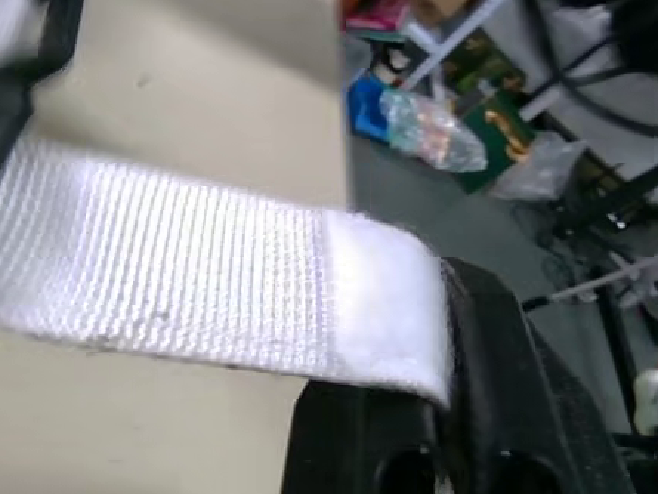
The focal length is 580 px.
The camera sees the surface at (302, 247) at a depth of seven centimetres.
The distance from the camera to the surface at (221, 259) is six centimetres.
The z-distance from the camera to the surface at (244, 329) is six centimetres.
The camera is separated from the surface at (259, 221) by seven centimetres.
